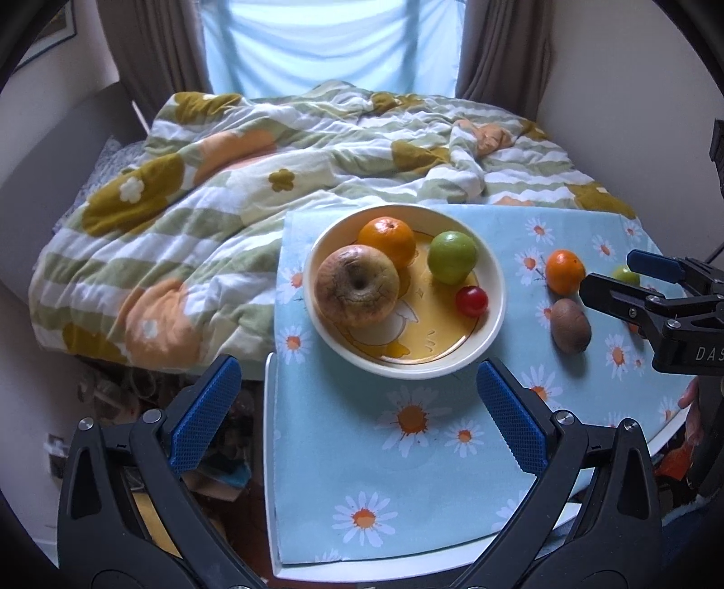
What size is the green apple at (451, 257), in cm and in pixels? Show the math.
Actual size ≈ 5.2 cm
Edges: (443, 282), (460, 232)
Apparent size = sqrt((460 - 443)^2 + (282 - 232)^2) = 53 px
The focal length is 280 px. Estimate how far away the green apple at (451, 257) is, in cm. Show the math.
Depth = focal length * actual size / apparent size = 280 * 5.2 / 53 = 27.5 cm
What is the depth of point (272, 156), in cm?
67.1
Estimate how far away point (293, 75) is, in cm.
112.9
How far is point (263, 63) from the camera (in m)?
1.04
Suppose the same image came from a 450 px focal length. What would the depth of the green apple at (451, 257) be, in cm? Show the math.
Depth = focal length * actual size / apparent size = 450 * 5.2 / 53 = 44.2 cm
